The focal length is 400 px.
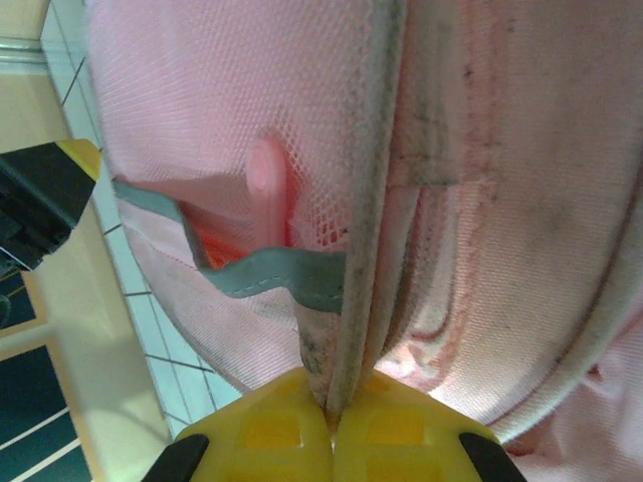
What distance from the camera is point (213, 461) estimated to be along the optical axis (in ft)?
0.187

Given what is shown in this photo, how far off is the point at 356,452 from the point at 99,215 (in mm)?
651

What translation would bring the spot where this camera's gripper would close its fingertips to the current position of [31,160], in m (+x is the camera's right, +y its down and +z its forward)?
(-0.184, -0.088, 0.154)

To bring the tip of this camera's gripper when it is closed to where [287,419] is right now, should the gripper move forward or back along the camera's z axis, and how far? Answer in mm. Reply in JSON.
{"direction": "back", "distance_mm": 23}

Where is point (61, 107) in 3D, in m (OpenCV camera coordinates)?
(-0.421, -0.223, 0.638)

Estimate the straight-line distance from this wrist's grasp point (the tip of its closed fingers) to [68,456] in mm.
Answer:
710

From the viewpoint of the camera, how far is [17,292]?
58.6 centimetres

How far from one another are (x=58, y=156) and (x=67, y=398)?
51.3cm

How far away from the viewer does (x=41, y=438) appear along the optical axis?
58.7cm

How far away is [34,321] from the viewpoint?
595 mm

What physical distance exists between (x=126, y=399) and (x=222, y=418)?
2.333 feet

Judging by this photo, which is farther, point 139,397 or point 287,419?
point 139,397

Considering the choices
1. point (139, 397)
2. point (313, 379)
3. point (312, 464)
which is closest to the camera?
point (312, 464)

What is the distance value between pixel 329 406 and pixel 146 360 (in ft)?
2.119

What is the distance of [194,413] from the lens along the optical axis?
0.535 m

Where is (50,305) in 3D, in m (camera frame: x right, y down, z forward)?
(-0.420, 0.094, 0.610)

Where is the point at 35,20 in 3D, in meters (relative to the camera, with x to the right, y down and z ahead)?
(-0.398, -0.313, 0.549)

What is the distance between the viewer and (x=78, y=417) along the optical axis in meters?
0.620

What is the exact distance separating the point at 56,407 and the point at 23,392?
0.052 meters

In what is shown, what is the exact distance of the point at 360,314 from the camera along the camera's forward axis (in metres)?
0.072

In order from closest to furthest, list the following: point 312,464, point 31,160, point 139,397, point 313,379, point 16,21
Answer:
point 312,464, point 313,379, point 31,160, point 16,21, point 139,397

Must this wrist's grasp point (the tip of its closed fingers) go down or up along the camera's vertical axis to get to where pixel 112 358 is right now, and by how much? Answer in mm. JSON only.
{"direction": "down", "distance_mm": 155}

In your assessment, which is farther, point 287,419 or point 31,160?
point 31,160

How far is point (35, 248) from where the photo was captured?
252mm

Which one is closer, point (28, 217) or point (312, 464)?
point (312, 464)

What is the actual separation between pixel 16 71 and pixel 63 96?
0.109m

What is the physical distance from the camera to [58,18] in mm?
502
